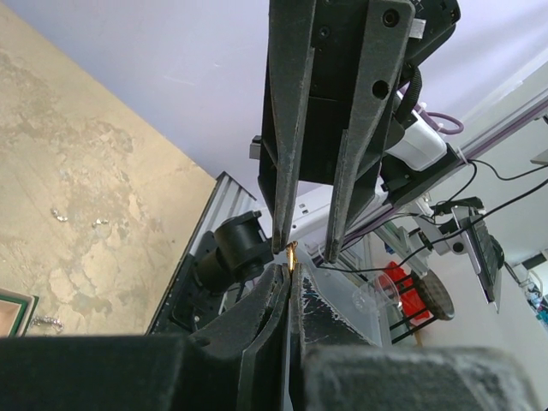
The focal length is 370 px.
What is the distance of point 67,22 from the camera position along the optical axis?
0.691 m

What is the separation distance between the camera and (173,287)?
0.559 meters

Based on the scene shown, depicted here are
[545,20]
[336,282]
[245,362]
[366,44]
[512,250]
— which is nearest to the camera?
[245,362]

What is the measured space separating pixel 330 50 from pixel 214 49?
570mm

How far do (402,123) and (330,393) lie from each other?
322mm

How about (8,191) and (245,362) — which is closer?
(245,362)

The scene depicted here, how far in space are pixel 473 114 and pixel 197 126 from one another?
0.591 meters

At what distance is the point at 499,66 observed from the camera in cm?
69.7

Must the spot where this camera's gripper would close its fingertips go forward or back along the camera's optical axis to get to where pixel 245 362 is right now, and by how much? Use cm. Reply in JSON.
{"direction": "back", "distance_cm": 9.9}

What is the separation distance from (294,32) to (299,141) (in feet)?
0.166

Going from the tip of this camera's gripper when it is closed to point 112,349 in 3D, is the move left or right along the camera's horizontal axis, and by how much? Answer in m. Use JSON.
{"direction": "left", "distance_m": 0.022}

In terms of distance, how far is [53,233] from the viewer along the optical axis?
485mm

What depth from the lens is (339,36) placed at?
0.572ft

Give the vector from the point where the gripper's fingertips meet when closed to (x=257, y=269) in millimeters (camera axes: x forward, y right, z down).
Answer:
(379, -30, 64)

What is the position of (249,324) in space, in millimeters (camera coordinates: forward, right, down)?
(84, -5, 27)

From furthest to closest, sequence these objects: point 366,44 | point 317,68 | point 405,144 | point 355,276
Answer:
point 355,276 → point 405,144 → point 317,68 → point 366,44

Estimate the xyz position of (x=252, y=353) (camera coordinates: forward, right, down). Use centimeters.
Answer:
(6.1, -0.3, 2.4)

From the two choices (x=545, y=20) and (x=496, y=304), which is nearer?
(x=496, y=304)

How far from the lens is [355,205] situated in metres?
0.187

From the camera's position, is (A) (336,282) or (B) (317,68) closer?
(B) (317,68)

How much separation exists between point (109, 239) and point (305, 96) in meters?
0.452

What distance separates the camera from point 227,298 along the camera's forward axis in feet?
2.035

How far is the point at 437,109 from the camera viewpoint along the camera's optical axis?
29.81 inches

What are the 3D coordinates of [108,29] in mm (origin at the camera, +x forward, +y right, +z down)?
(692, -296, -317)

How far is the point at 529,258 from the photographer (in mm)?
2618

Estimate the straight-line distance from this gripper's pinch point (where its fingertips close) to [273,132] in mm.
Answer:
84

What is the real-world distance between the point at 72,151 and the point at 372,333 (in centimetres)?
73.6
